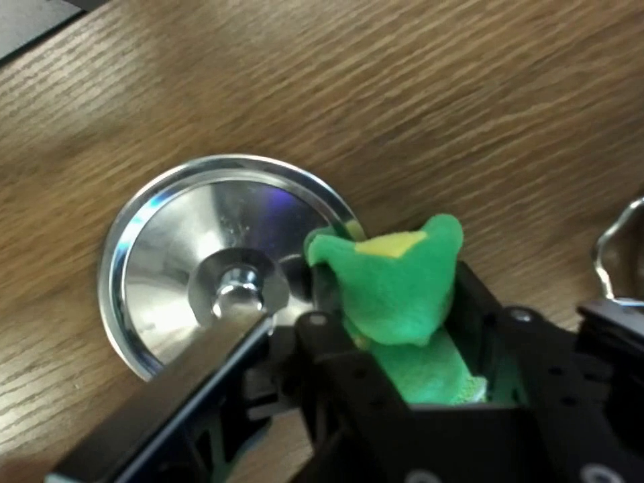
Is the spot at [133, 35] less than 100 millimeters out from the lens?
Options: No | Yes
No
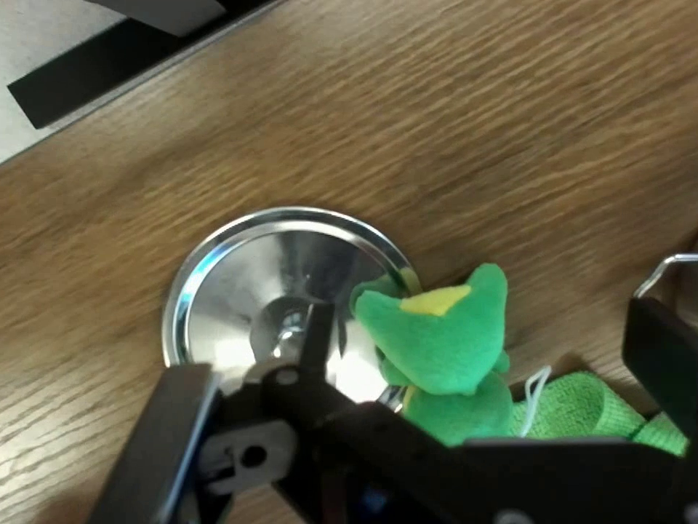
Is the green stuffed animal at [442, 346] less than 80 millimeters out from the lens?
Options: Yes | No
No
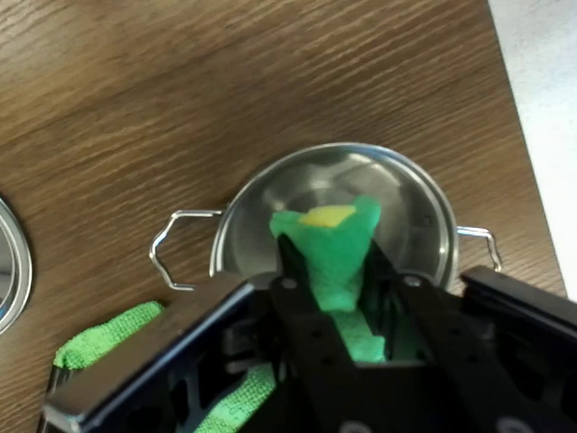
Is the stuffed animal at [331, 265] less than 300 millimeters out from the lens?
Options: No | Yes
Yes
